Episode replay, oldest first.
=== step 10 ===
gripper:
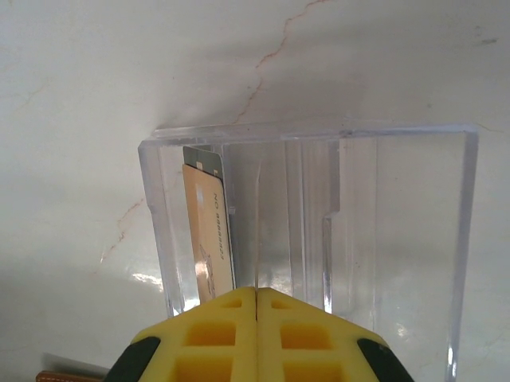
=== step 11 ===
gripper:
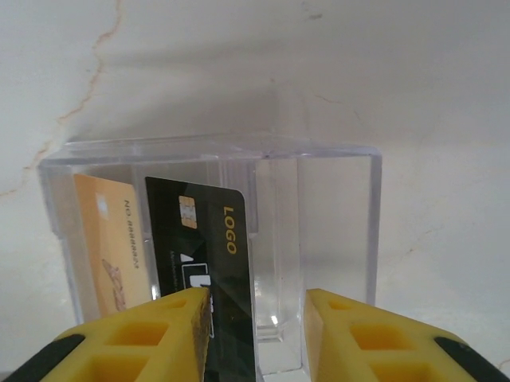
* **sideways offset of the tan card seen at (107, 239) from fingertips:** 0.059 metres left
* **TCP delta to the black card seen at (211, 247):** 0.015 metres left, 0.010 metres up, 0.014 metres forward
